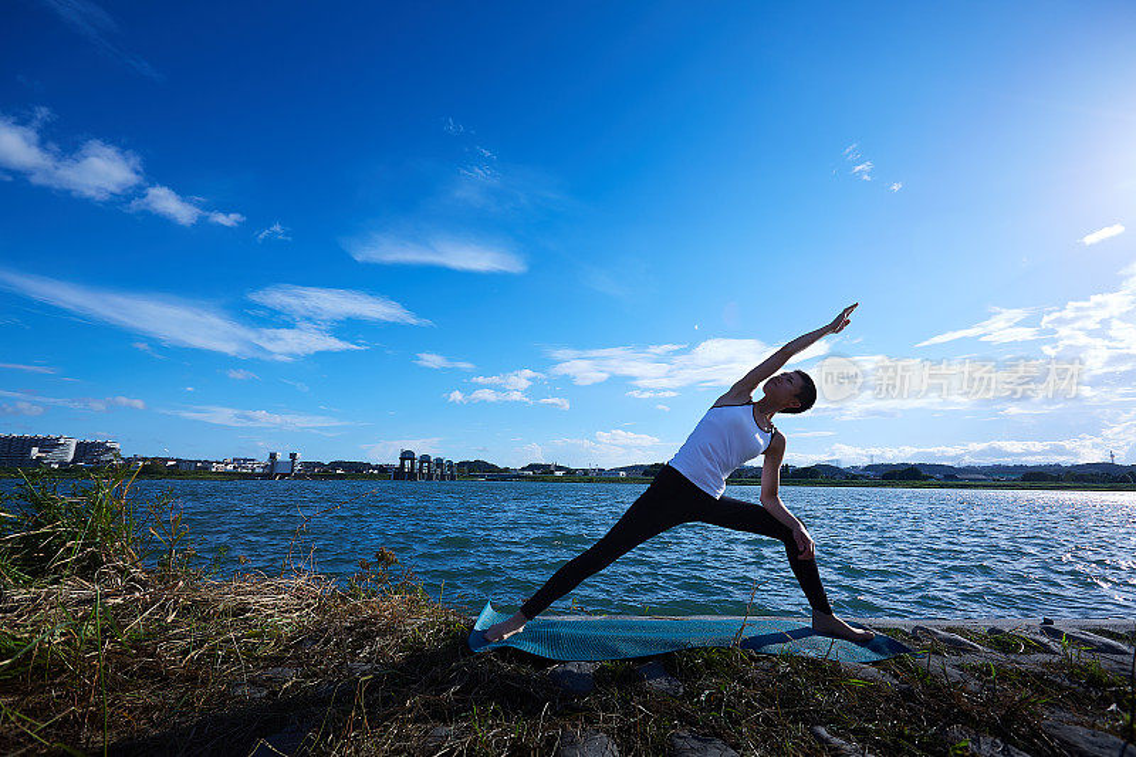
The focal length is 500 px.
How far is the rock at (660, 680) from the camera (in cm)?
296.5
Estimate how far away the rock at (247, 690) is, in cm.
263.7
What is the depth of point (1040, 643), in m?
3.854
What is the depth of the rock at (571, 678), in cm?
297.3
